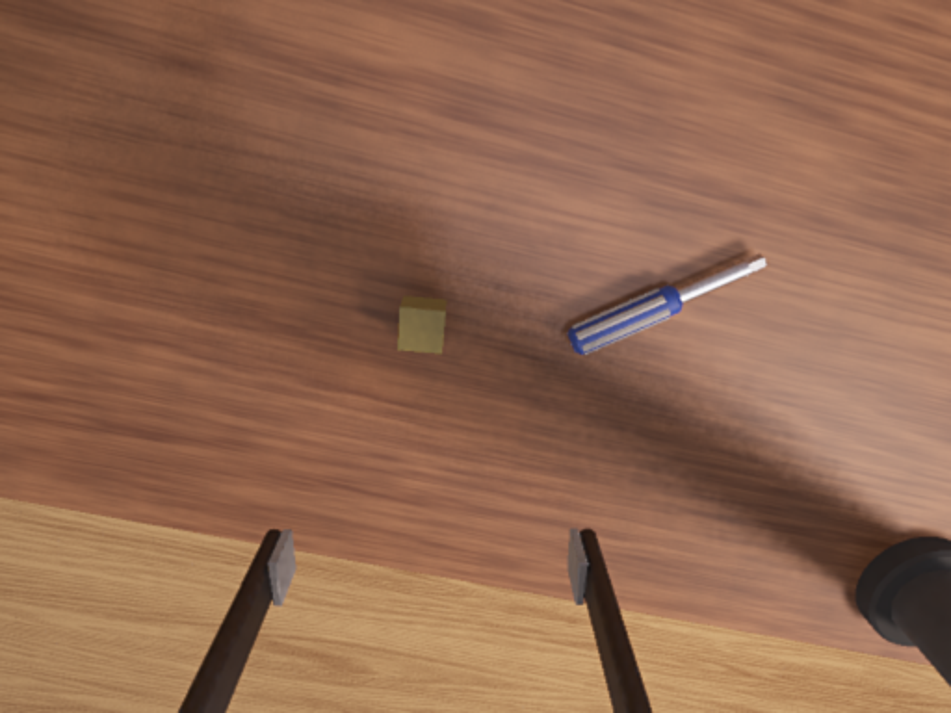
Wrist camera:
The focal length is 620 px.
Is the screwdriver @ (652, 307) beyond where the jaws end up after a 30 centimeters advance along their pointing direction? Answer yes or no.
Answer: no
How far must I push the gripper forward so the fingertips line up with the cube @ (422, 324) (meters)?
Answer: ~0.199 meters
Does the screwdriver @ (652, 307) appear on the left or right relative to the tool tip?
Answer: right
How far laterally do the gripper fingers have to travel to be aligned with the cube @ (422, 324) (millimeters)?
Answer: left 16 millimeters
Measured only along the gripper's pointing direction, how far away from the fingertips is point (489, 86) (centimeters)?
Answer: ~22.6 centimeters
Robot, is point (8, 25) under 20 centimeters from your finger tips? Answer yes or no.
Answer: no
